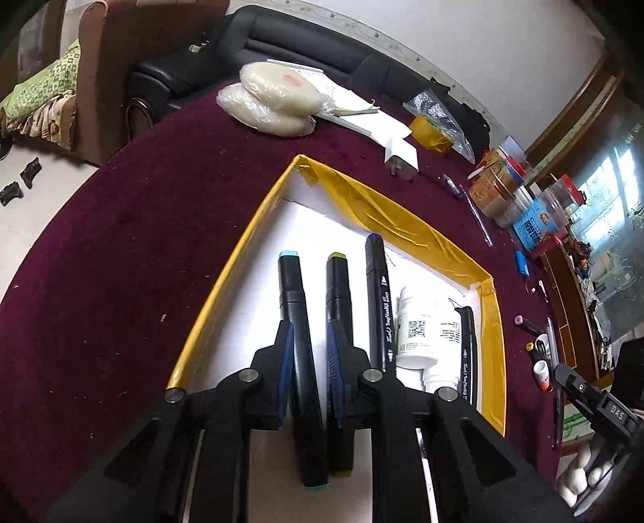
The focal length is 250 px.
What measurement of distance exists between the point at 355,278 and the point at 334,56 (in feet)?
4.525

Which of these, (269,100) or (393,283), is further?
(269,100)

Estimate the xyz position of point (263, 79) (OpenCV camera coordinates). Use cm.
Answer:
(-5.0, -20.0, 21.0)

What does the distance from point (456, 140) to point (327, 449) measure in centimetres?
146.3

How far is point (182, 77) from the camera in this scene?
73.3 centimetres

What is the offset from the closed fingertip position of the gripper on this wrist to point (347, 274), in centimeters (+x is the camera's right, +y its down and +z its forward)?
(2.5, -2.8, 3.6)

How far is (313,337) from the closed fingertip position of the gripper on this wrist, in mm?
19

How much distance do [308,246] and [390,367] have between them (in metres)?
0.102

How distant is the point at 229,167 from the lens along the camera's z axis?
0.626ft

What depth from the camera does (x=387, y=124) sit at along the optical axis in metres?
0.416

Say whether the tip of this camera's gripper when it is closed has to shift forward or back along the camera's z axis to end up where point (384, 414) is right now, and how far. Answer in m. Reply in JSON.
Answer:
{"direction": "back", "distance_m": 0.073}

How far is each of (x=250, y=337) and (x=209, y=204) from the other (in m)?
0.097

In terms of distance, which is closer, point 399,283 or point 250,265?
point 250,265

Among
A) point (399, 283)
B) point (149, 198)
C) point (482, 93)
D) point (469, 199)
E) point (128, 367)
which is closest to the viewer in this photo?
point (128, 367)

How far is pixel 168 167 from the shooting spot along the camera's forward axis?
16.3 cm

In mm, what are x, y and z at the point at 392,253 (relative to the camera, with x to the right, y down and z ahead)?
(74, -10, 215)

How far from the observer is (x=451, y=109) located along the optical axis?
110.6 centimetres

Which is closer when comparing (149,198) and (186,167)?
(149,198)

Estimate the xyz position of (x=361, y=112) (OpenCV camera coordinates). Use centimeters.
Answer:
(9.5, -28.2, 39.1)

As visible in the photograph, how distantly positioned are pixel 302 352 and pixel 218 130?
0.710 ft

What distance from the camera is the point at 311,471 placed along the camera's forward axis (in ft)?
0.299

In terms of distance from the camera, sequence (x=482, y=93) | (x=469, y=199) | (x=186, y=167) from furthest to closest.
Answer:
(x=482, y=93)
(x=469, y=199)
(x=186, y=167)

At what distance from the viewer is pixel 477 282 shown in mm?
220

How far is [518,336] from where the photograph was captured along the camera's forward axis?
0.270 metres

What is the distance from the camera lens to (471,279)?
0.722 feet

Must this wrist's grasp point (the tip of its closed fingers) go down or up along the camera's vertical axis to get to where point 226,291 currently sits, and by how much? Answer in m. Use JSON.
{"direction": "up", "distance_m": 0.021}

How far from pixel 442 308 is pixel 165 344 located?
186 millimetres
